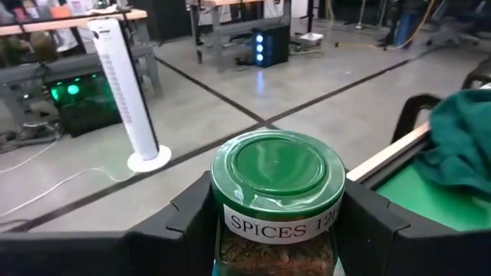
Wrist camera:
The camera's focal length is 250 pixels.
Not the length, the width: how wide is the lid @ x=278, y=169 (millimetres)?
around 43 millimetres
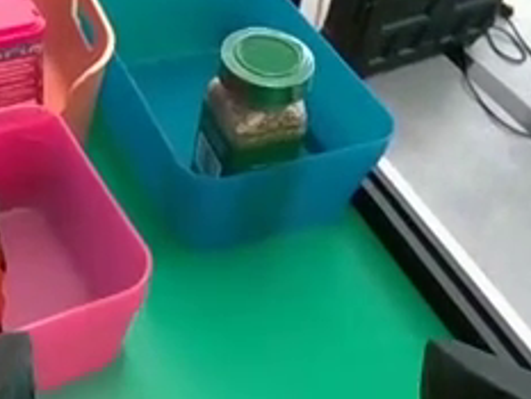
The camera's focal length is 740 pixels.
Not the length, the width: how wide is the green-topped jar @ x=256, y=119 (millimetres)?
around 49 millimetres
